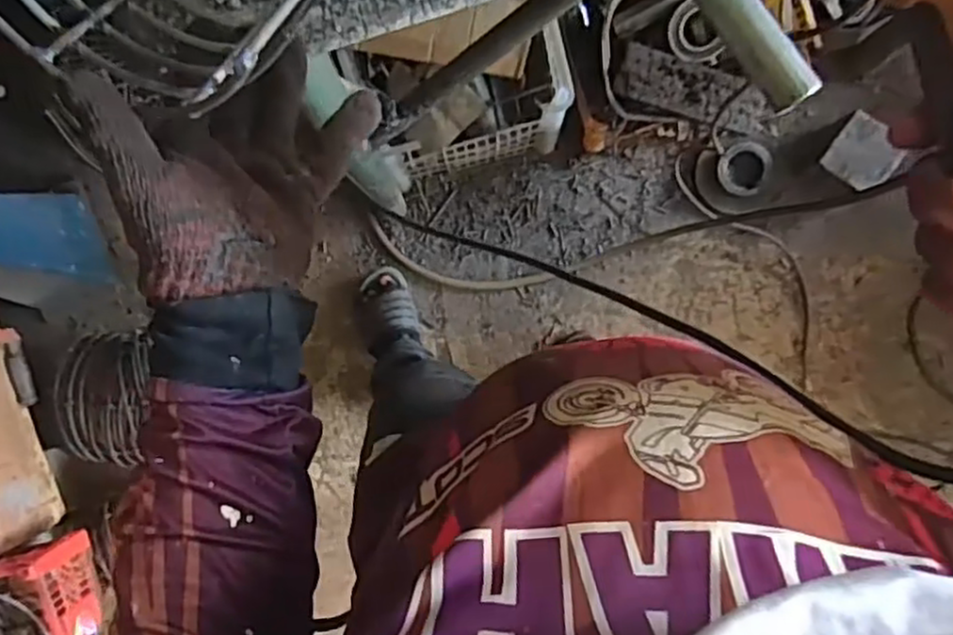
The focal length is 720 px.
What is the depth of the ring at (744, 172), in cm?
120.6
